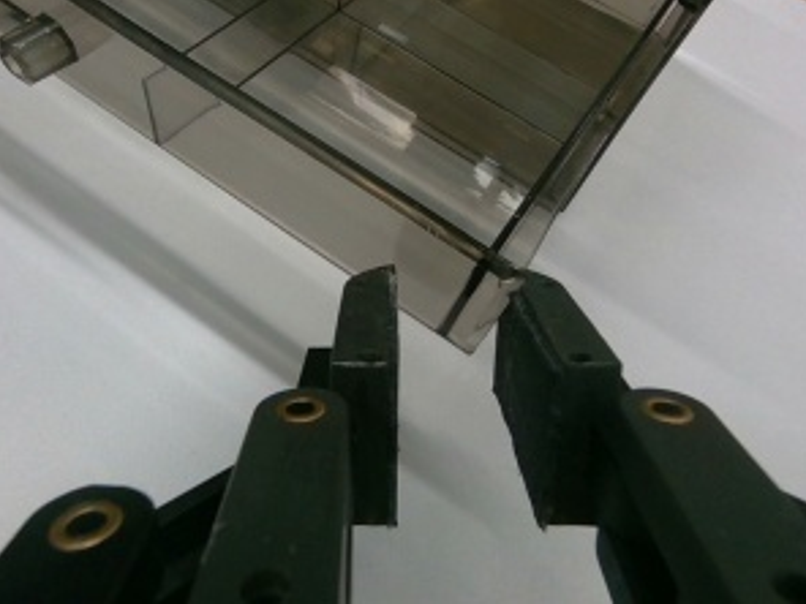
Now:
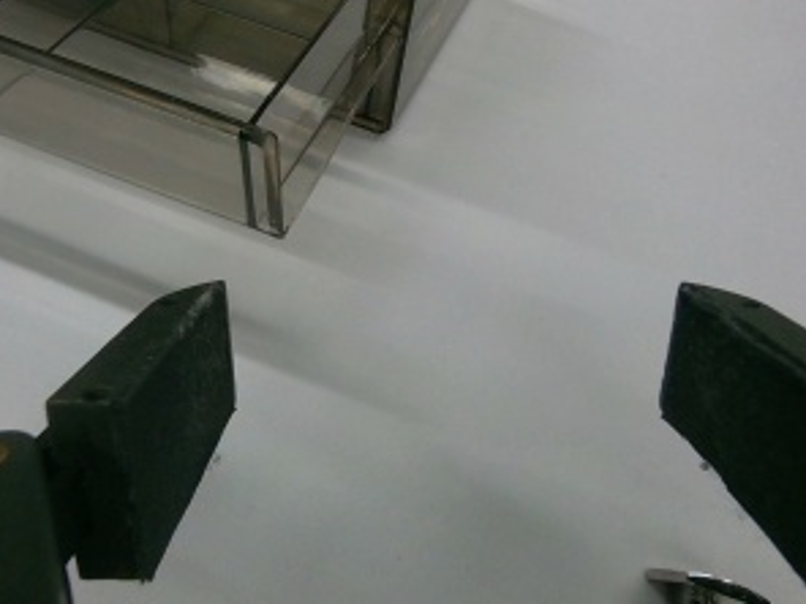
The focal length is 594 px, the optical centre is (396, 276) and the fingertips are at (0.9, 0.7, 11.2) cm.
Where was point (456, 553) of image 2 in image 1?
out of view
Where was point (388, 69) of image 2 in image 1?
[590, 159]
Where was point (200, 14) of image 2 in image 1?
[380, 46]
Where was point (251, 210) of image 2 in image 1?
[450, 323]
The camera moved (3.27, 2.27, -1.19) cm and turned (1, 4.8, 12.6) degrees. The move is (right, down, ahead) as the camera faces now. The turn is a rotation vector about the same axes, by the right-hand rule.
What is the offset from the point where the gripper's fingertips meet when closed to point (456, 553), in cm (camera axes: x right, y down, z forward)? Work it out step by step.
In image 1: out of view, so can't triangulate
Depth by eye ≈ 12.0 cm
Right of the camera = (x - centre x) * depth / focal length = (456 - 396) * 12.0 / 594 = 1.2 cm
Down from the camera = (y - centre y) * depth / focal length = (553 - 276) * 12.0 / 594 = 5.6 cm
Offset = (right, down, depth) - fingertips = (1.2, 5.6, 12.0) - (0.9, 0.7, 11.2) = (0.3, 4.9, 0.8) cm
Between the fingers? no
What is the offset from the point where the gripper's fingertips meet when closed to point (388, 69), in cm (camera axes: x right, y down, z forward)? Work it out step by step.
In image 1: (590, 159)
Lens distortion: small
Corrected for the turn = (590, 159) rotated by (-1, -4.8, -12.6) degrees = (508, 139)
Disparity in x = 508 - 388 = 120 px
Pixels from centre = 508 - 396 = 112 px
Depth = (focal length * move right - pixels from centre * move ahead) / disparity = (594 * 3.27 - 112 * (-1.19)) / 120 = (1942.38 - (-133.28)) / 120 = 2075.66 / 120 = 17.3 cm
Right of the camera = (x - centre x) * depth / focal length = (388 - 396) * 17.3 / 594 = -0.2 cm
Down from the camera = (y - centre y) * depth / focal length = (69 - 276) * 17.3 / 594 = -6.0 cm
Offset = (right, down, depth) - fingertips = (-0.2, -6.0, 17.3) - (0.9, 0.7, 11.2) = (-1.1, -6.7, 6.1) cm
Between the fingers? no
